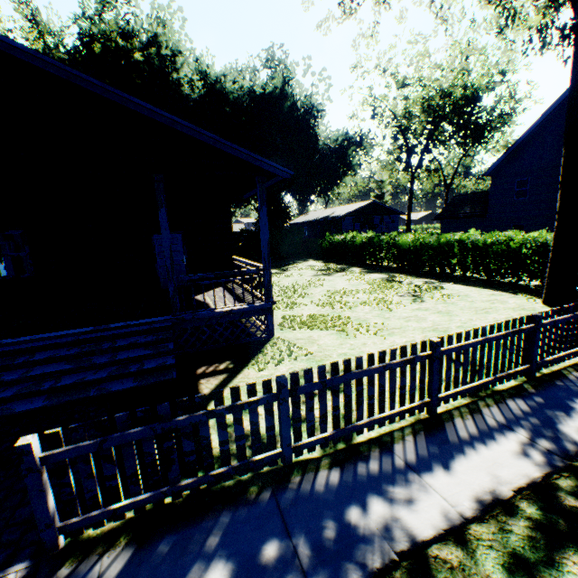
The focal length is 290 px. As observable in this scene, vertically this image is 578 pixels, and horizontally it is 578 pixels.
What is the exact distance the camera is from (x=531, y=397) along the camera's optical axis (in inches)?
190

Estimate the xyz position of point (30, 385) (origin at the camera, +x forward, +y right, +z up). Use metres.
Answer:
(5.63, -5.04, -1.87)

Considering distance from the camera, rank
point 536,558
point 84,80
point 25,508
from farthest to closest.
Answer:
point 84,80
point 25,508
point 536,558

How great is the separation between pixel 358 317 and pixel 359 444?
6.21 m

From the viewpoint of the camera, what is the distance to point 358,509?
10.1 ft

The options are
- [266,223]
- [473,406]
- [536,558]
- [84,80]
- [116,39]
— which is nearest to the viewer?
[536,558]

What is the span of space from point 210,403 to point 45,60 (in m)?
6.91

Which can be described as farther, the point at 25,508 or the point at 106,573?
the point at 25,508

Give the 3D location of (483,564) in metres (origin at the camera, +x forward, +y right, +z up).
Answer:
(2.52, 1.70, -2.40)

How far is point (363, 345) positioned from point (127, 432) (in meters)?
5.83

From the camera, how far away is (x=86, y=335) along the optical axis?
21.4 feet

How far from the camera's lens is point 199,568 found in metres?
2.61

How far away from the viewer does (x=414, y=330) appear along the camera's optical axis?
27.5 feet

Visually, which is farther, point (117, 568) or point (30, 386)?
point (30, 386)

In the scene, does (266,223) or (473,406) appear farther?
(266,223)

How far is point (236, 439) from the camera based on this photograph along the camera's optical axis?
11.4 ft

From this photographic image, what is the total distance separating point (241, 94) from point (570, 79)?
3814cm

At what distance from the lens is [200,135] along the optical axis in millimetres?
6410

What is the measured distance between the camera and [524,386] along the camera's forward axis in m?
5.12

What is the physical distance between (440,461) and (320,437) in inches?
59.8

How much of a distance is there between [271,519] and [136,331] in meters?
5.64

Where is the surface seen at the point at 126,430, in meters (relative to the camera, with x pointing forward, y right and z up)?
(3.00, -1.68, -1.47)

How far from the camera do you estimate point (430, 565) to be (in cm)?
253
